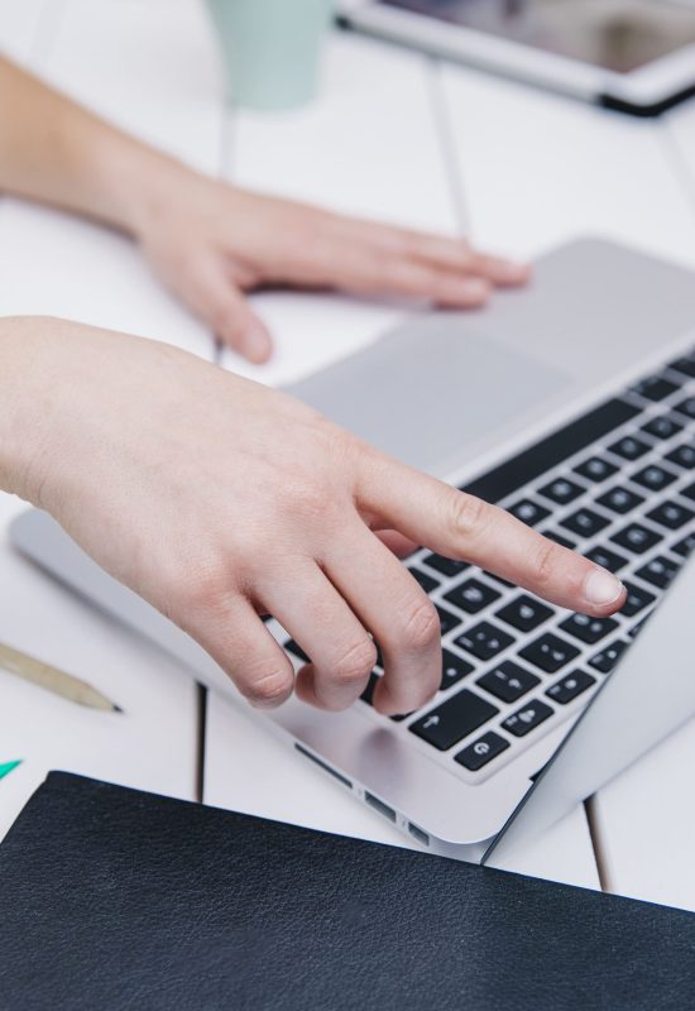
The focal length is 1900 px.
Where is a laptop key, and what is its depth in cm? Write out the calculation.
Location: (454, 719)
Opposite edges: (417, 736), (489, 703)
Size in the image = sqrt((489 - 417)^2 + (736 - 703)^2) = 79 px
Real size: about 2.4 cm
Depth = focal length * real size / size in the image = 1900 * 2.4 / 79 = 57.7 cm
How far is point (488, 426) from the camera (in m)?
0.694
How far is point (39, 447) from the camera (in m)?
0.577
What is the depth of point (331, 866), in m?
0.547
